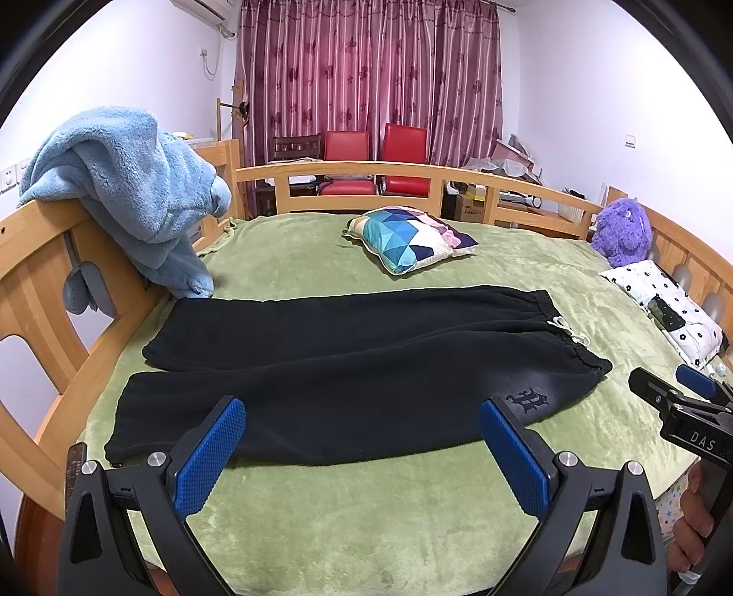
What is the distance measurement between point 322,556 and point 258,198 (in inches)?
81.39

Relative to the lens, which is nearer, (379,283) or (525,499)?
(525,499)

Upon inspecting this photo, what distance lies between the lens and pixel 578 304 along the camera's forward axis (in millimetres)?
690

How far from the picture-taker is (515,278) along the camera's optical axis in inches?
31.33

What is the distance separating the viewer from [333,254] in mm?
870

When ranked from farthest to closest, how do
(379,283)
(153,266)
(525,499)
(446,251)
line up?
(446,251)
(379,283)
(153,266)
(525,499)

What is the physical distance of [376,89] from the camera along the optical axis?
5.813ft

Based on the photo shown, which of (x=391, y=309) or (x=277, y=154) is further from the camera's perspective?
(x=277, y=154)

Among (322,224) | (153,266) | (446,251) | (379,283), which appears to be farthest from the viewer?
(322,224)

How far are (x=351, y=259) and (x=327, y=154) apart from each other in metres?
1.638

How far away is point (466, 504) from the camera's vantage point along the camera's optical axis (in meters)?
0.282

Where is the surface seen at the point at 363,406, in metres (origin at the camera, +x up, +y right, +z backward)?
(-0.127, 0.001, -0.397)

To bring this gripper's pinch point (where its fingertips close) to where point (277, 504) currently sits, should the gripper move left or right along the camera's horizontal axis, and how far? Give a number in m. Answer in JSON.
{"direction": "left", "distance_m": 0.103}

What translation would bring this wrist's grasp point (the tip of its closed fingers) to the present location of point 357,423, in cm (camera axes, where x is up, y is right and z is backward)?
(-11.1, -0.7, -24.5)

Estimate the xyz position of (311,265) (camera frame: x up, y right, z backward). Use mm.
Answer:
(156, -147, -805)

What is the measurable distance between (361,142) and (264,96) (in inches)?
38.80

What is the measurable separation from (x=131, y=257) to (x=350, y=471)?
624 millimetres

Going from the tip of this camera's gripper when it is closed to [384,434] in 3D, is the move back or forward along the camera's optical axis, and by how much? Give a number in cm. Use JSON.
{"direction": "forward", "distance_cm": 23.4}

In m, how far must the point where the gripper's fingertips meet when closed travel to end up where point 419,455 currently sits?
0.274

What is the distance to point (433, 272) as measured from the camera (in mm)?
791

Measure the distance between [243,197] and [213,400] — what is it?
3.455 ft

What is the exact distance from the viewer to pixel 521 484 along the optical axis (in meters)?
0.071

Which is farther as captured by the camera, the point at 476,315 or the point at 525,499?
the point at 476,315

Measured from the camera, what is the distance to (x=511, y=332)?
20.49 inches

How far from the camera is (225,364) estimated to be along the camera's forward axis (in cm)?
46.5

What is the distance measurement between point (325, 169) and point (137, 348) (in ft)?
3.083

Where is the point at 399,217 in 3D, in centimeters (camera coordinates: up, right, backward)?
(32.7, 12.1, -85.9)
